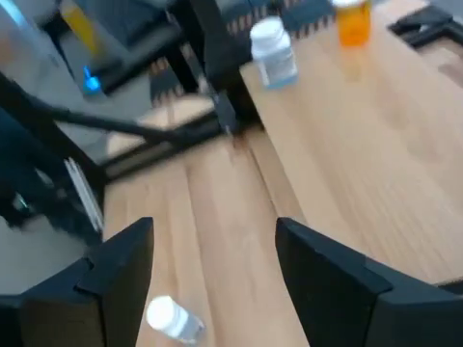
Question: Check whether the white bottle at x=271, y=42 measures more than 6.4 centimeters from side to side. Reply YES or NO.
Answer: NO

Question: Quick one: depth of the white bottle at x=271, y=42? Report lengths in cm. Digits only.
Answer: 39.4

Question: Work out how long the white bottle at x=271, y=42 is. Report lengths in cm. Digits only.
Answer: 9.0

